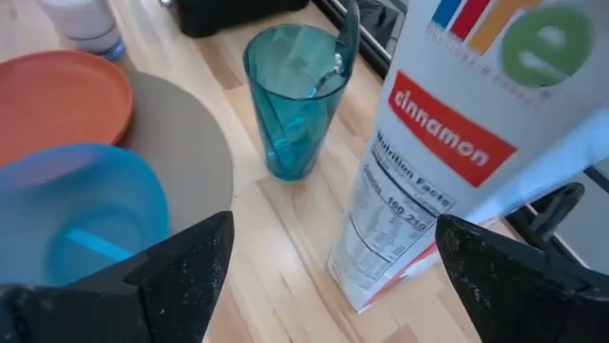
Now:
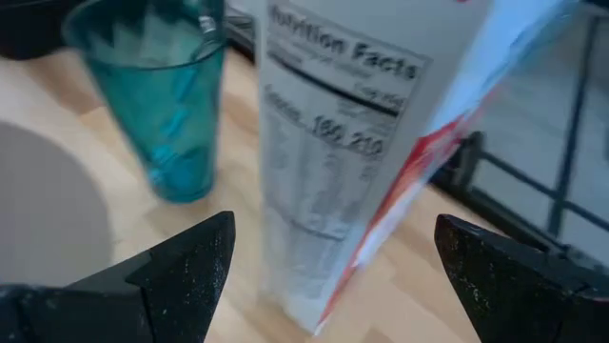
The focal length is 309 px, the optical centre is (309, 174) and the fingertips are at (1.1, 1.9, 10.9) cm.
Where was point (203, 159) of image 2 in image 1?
[309, 153]
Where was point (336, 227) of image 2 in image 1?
[389, 254]
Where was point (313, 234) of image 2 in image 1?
[373, 252]
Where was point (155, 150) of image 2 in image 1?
[275, 139]
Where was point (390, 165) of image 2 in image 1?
[428, 237]
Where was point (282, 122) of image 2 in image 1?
[370, 187]
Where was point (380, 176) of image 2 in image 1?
[420, 240]
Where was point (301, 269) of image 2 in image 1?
[360, 267]
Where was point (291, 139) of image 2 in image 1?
[373, 198]
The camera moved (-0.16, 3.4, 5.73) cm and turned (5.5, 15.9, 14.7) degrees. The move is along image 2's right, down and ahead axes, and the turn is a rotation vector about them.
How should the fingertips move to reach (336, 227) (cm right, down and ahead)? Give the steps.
Same point in image 1: (389, 254)
Lens distortion: small
With the camera's turn undone = (389, 254) rotated by (-5.5, -15.9, -14.7) degrees = (324, 270)
Shift in y = 270 − 227 = 43 px
Pixels from centre = 270 − 174 = 96 px
Depth = (focal length × move down − pixels from centre × move ahead) / shift = (309 × 3.4 − 96 × 5.73) / 43 = (1050.6 − 550.08) / 43 = 500.52 / 43 = 11.6 cm
Right of the camera = (x − centre x) × depth / focal length = (336 − 309) × 11.6 / 309 = 1.0 cm
Down from the camera = (y − centre y) × depth / focal length = (227 − 174) × 11.6 / 309 = 2.0 cm
Offset = (right, down, depth) − fingertips = (1.0, 2.0, 11.6) − (1.1, 1.9, 10.9) = (-0.1, 0.1, 0.7) cm
Would closing now pinch that exact spot? maybe
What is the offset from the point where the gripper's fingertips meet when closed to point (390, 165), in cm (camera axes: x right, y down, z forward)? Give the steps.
Same point in image 1: (428, 237)
Lens distortion: small
With the camera's turn undone = (428, 237) rotated by (-5.5, -15.9, -14.7) degrees = (354, 243)
Shift in y = 243 − 165 = 78 px
Pixels from centre = 243 − 174 = 69 px
Depth = (focal length × move down − pixels from centre × move ahead) / shift = (309 × 3.4 − 69 × 5.73) / 78 = (1050.6 − 395.37) / 78 = 655.23 / 78 = 8.4 cm
Right of the camera = (x − centre x) × depth / focal length = (390 − 309) × 8.4 / 309 = 2.2 cm
Down from the camera = (y − centre y) × depth / focal length = (165 − 174) × 8.4 / 309 = -0.2 cm
Offset = (right, down, depth) − fingertips = (2.2, -0.2, 8.4) − (1.1, 1.9, 10.9) = (1.1, -2.1, -2.5) cm
Would closing now pinch that exact spot? no
